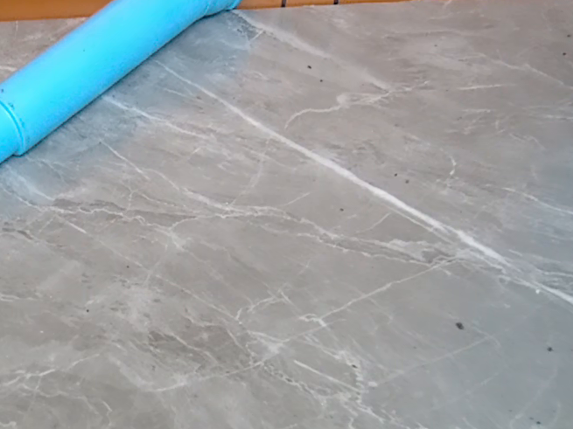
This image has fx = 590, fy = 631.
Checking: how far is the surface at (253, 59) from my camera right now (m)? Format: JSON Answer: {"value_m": 0.360}
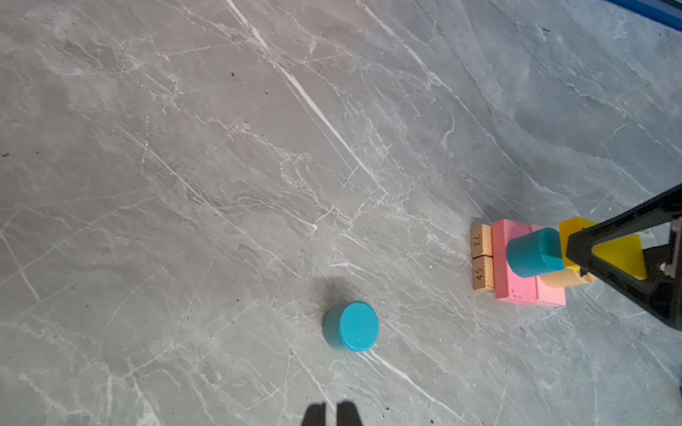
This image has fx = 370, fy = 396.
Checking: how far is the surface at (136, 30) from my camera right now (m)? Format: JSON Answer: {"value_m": 0.269}
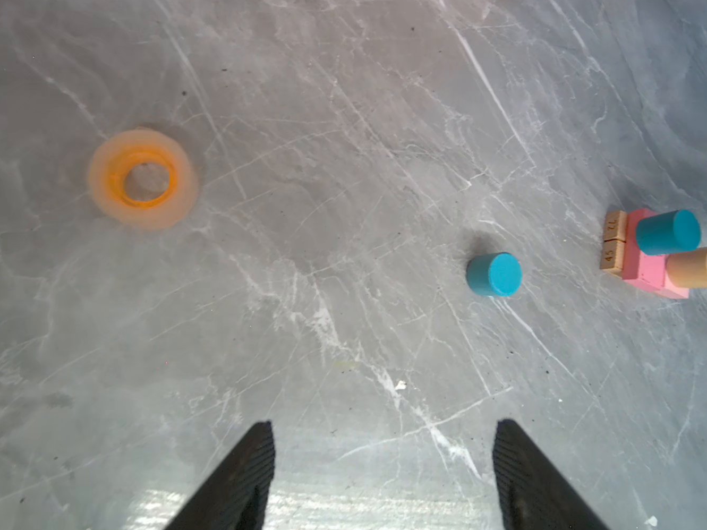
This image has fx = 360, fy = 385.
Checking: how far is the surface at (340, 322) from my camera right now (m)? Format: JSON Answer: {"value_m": 0.246}
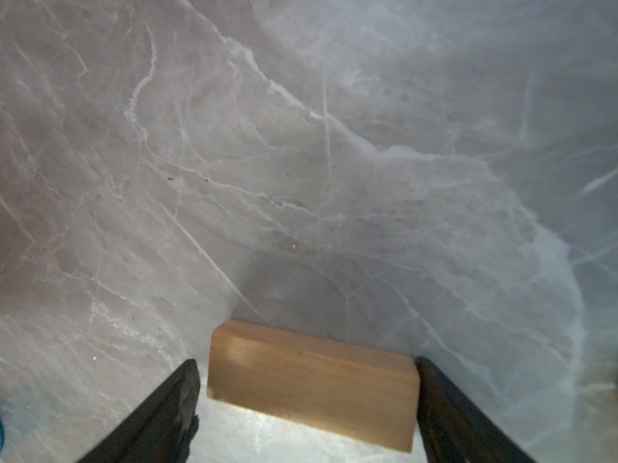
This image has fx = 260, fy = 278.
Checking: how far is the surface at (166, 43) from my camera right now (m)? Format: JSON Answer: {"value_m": 0.114}
